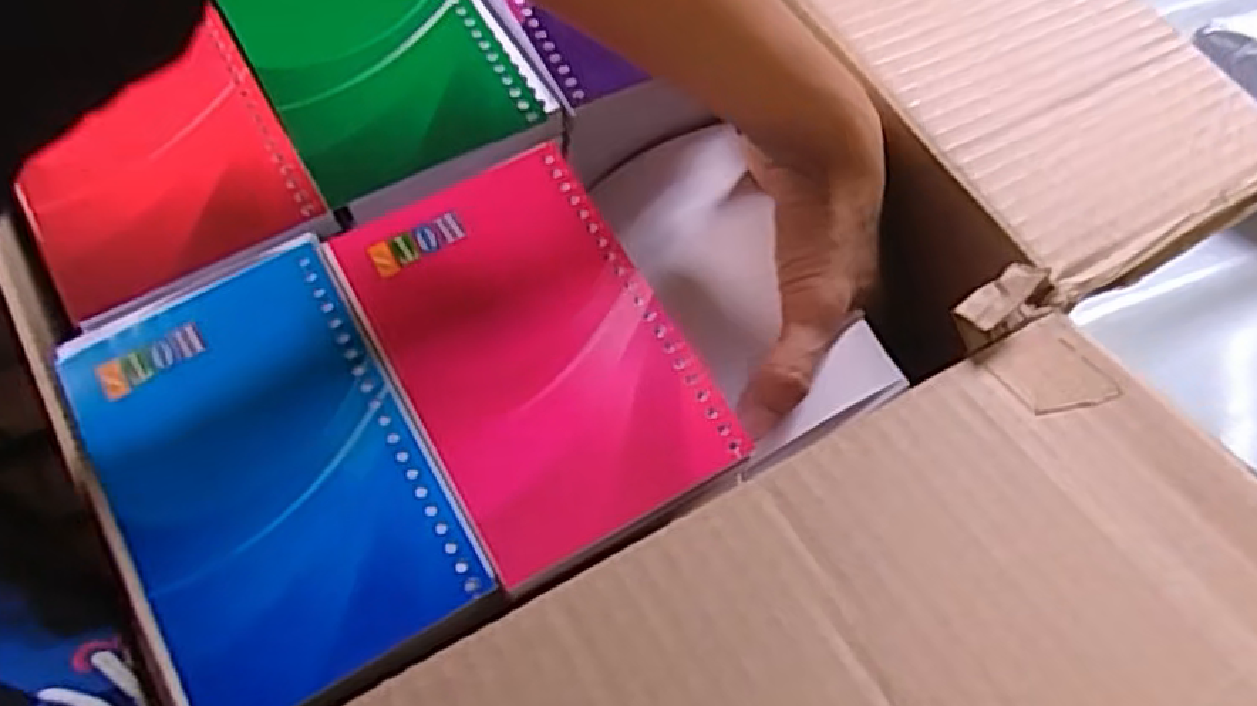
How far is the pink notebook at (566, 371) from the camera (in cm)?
30.0
